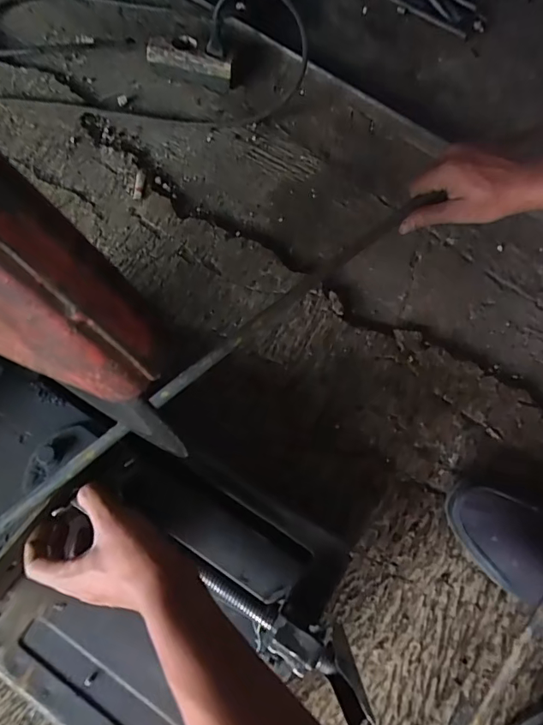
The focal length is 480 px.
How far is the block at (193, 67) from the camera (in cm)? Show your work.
Endpoints: (146, 52), (231, 75)
Actual span: about 14.8 cm
Span in the image = sqrt((231 - 146)^2 + (75 - 52)^2) = 88 px
Distance from the camera = focal length * actual span / span in the image = 480 * 14.8 / 88 = 80.7 cm
